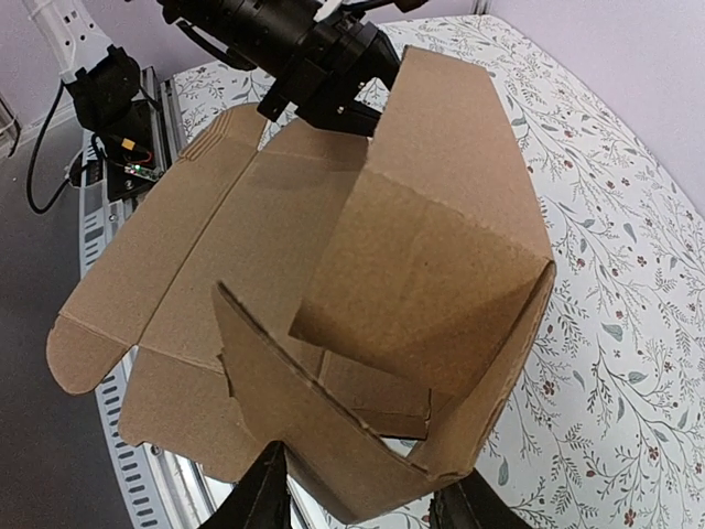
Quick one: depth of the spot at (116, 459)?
10.5 inches

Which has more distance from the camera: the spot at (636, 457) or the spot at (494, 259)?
The spot at (636, 457)

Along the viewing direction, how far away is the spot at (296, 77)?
7.0 inches

